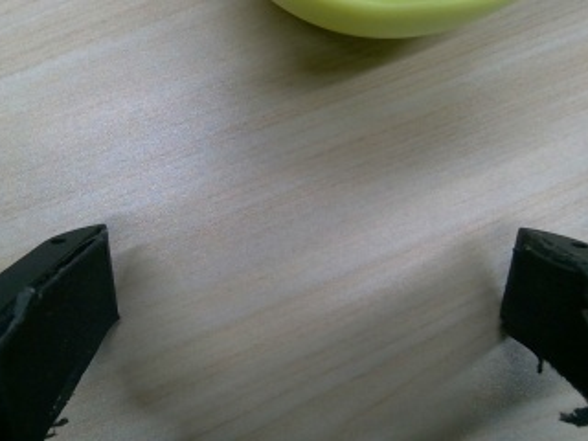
<question>Depth estimate for the point at (361,100), please. Measure in centimetres. Digits only.</question>
<answer>10.8</answer>
<question>What's the camera's distance to the point at (537,214), in centimetres? Digits only.</question>
<answer>10.6</answer>
<question>Find the depth of the point at (469,180). Measure in centimetres. Digits only.</question>
<answer>10.7</answer>
